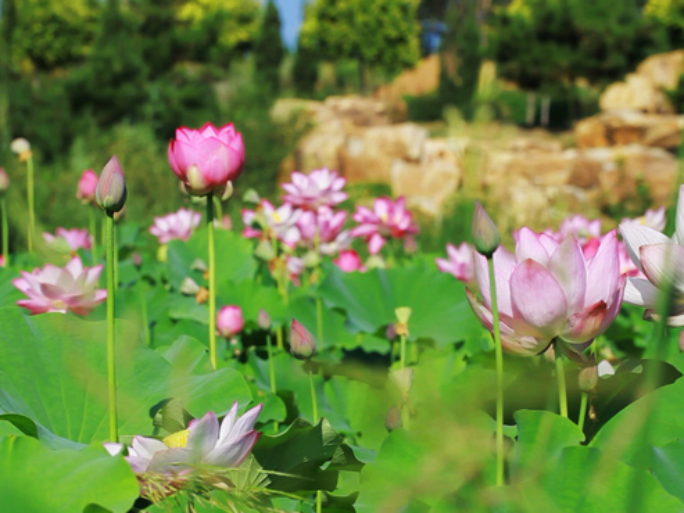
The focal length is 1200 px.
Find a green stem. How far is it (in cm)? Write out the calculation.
Location: (500, 379)
Opposite edges: (489, 257), (500, 484)
Apparent span = √((500 - 489)² + (484 - 257)²) = 227 px
Physical span ≈ 29.5 cm
Depth = focal length × physical span / apparent span = 1200 × 29.5 / 227 = 155.9 cm
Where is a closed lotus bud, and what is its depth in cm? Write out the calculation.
Location: (111, 187)
Opposite edges: (110, 214), (113, 157)
Apparent span = √((113 - 110)² + (214 - 157)²) = 57 px
Physical span ≈ 7.9 cm
Depth = focal length × physical span / apparent span = 1200 × 7.9 / 57 = 166.3 cm
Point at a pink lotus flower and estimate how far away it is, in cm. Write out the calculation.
Location: (550, 291)
Opposite edges: (469, 301), (623, 282)
Apparent span = √((623 - 469)² + (301 - 282)²) = 155 px
Physical span ≈ 21.4 cm
Depth = focal length × physical span / apparent span = 1200 × 21.4 / 155 = 165.7 cm
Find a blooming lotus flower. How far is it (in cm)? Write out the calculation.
Location: (194, 445)
Opposite edges: (110, 454), (258, 431)
Apparent span = √((258 - 110)² + (454 - 431)²) = 150 px
Physical span ≈ 19.3 cm
Depth = focal length × physical span / apparent span = 1200 × 19.3 / 150 = 154.4 cm
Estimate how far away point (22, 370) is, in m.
1.904
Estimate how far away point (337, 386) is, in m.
2.460
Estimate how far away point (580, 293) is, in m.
1.649
